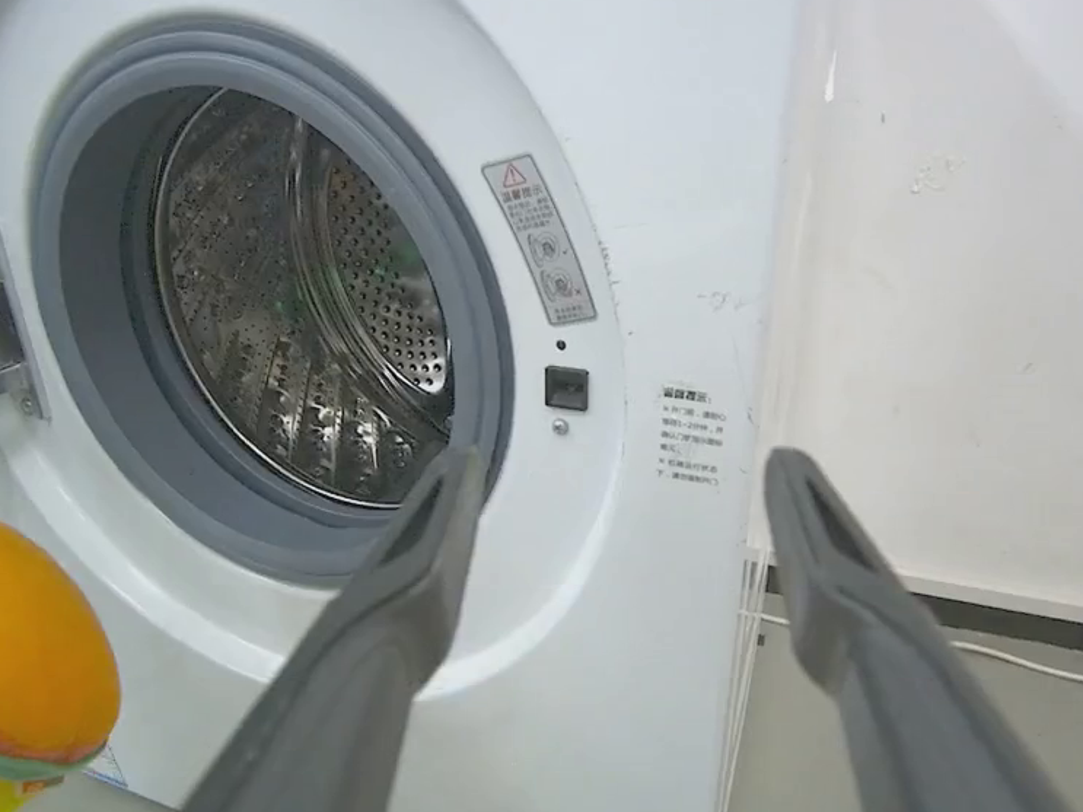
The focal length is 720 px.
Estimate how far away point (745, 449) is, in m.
0.324
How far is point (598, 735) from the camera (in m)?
0.423
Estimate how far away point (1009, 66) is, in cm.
67.4
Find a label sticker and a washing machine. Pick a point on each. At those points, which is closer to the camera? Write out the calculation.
Label sticker: at (512, 175), depth: about 33.0 cm
Washing machine: at (279, 209), depth: about 61.9 cm
Depths: 33.0 < 61.9
Closer: label sticker
